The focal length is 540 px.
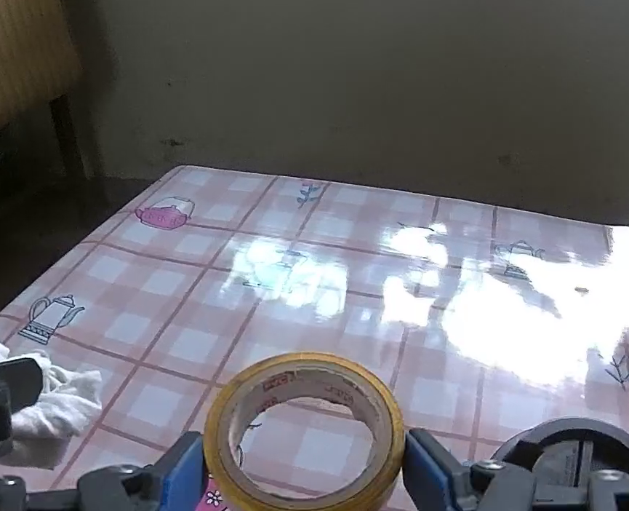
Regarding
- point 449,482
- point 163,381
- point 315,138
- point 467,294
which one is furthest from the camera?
point 315,138

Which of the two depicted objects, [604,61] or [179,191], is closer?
[179,191]

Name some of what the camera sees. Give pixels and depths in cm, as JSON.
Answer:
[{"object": "stiff tape roll", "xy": [304, 447], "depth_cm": 33.4}]

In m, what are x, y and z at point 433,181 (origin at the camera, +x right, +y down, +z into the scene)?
(0.269, -0.170, 1.196)

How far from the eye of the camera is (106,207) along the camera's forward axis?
1368mm

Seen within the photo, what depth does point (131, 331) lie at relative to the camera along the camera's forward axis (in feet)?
1.41

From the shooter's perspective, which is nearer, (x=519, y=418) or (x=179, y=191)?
(x=519, y=418)

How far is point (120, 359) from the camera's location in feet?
1.32

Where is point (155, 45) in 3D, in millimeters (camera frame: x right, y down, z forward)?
(-368, -502, 1169)

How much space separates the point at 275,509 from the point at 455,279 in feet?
1.28

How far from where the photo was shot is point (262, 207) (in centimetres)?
58.9

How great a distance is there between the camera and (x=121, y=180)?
4.559ft

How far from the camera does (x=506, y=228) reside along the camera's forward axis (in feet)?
1.77

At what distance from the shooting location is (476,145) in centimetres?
112.5

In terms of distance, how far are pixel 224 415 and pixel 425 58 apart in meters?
1.07

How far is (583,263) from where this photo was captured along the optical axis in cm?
48.4

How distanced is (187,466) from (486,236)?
472mm

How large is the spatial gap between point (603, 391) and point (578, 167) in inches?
34.17
